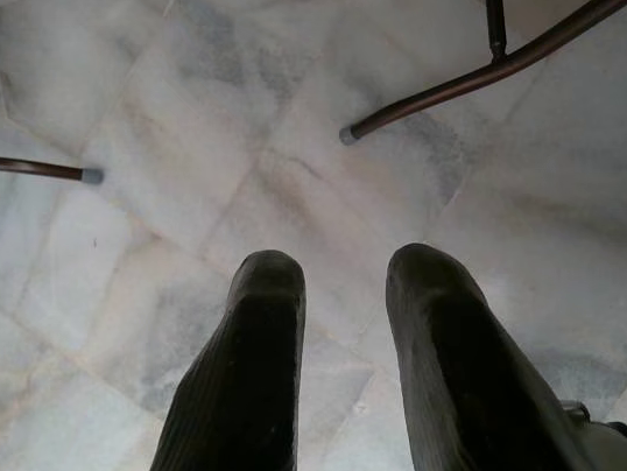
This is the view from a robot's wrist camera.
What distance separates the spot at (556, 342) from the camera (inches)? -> 24.0 inches.
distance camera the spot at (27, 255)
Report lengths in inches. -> 31.1 inches.
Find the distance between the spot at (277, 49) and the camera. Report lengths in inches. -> 28.4 inches.
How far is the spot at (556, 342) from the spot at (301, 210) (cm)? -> 38.6 centimetres.
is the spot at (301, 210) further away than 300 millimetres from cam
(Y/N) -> Y.
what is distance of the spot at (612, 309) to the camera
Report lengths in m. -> 0.600 metres.
